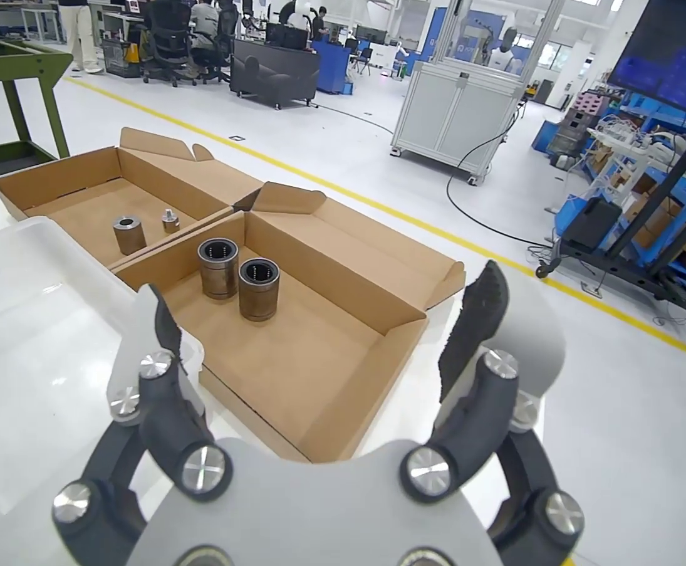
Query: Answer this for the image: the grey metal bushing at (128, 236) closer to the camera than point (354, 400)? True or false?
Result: false
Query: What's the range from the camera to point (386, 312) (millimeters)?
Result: 422 mm
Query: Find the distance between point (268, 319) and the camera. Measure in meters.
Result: 0.415 m
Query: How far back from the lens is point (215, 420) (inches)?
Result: 12.3 in
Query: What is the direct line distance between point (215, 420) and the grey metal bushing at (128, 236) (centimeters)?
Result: 30.0 cm
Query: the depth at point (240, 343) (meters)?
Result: 0.381 m
